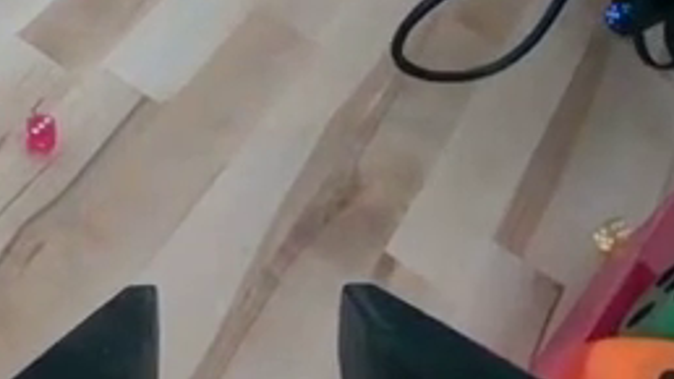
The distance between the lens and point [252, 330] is 15 in.
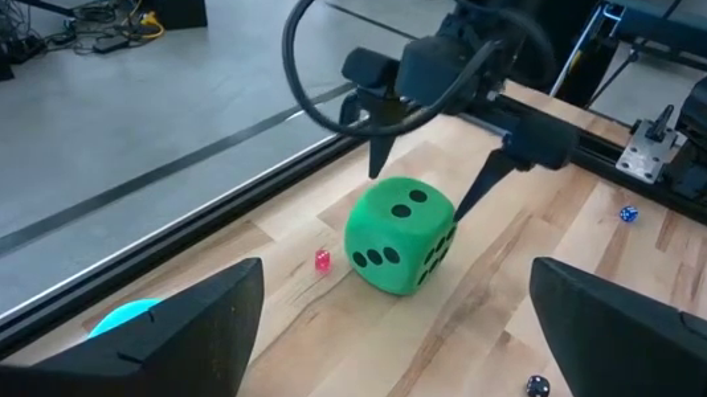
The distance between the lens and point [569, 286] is 3 in.
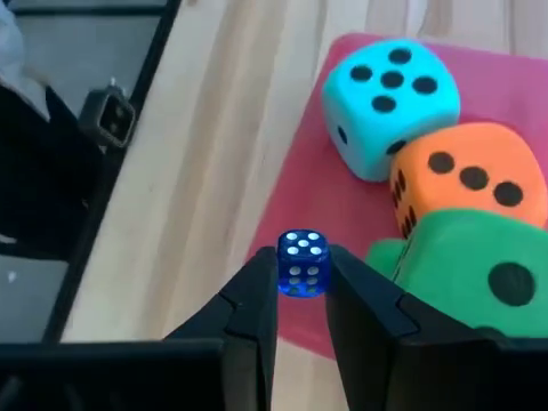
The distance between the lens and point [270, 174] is 14 in.
